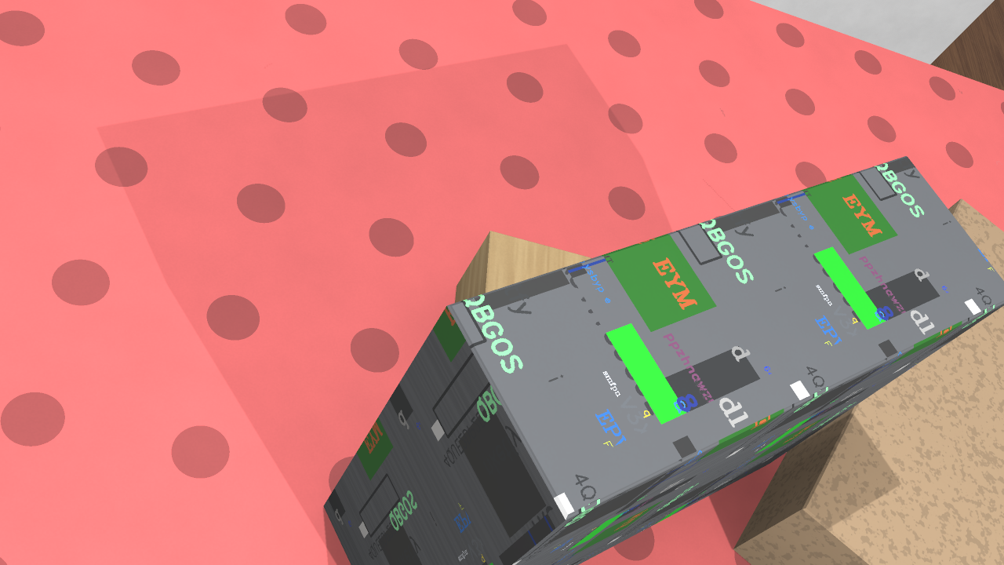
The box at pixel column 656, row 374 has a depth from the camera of 0.260 metres.
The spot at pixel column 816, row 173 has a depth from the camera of 0.559 metres.
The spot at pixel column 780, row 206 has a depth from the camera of 0.311 metres.
